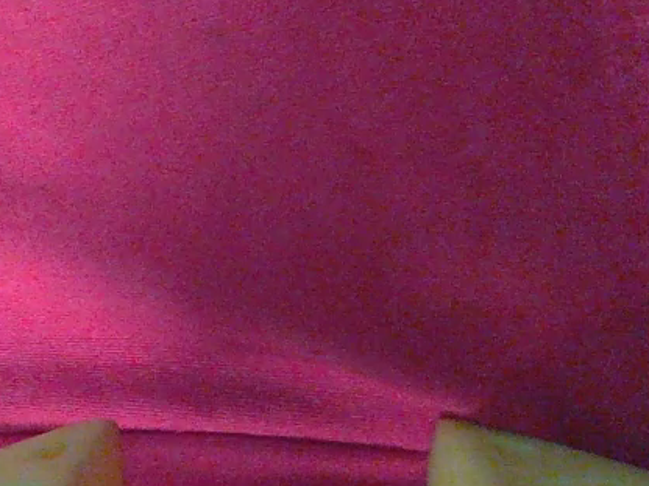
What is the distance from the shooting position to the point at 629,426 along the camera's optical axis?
0.278ft

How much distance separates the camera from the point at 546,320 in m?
0.085

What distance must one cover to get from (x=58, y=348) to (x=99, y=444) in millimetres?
37

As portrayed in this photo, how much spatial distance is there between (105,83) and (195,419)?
60 mm

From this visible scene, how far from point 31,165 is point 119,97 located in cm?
2.4

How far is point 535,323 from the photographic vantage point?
85 millimetres

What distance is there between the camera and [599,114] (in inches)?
2.99

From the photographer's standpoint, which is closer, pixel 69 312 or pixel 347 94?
pixel 347 94

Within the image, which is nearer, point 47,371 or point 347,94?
point 347,94

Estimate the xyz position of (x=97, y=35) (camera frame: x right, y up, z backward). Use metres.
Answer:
(-0.037, 0.034, -0.095)

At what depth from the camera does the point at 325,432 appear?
0.333ft

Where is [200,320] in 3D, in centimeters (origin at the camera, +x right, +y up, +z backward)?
(-2.0, -1.3, -10.0)

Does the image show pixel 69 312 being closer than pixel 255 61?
No

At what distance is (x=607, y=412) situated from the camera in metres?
0.086

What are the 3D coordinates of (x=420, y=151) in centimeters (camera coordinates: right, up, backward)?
(1.3, 1.2, -8.4)

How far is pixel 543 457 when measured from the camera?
8.0 cm

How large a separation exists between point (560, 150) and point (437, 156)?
0.015 meters

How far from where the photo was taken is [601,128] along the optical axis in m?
0.076

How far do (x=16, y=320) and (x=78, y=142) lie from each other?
0.040m

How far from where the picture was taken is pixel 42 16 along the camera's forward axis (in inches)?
3.85
